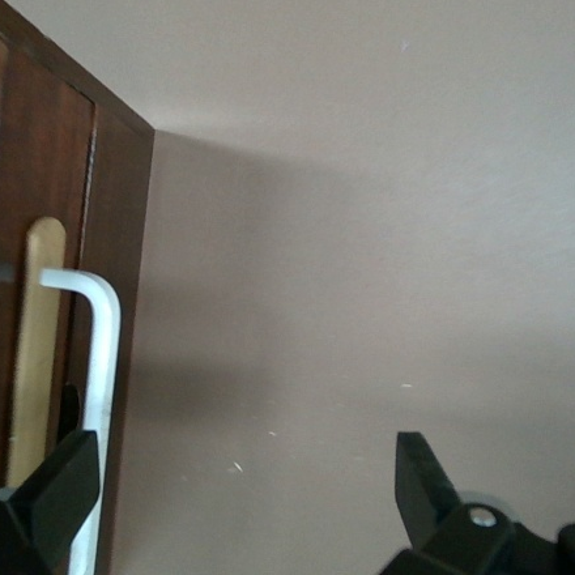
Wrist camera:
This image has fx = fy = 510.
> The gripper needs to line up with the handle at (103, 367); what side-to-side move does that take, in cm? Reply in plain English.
Should be 6.2cm to the left.
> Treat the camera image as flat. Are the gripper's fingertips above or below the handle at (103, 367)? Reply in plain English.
The gripper's fingertips appear below the handle at (103, 367) in the camera image.
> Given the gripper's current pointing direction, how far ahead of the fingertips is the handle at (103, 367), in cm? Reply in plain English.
Approximately 4.5cm.
